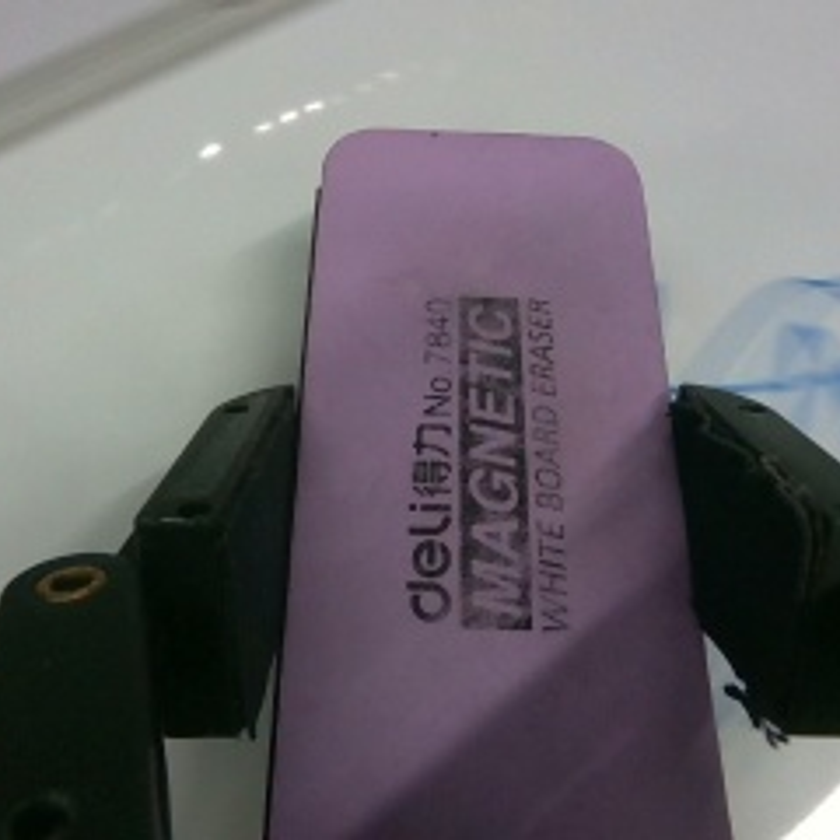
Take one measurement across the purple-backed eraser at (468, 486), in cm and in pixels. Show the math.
Actual size ≈ 4.3 cm
Edge pixels: (299, 486), (677, 486)
Apparent size = 677 - 299 = 378 px
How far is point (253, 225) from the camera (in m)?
0.146
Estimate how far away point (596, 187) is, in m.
0.105
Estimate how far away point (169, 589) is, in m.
0.068
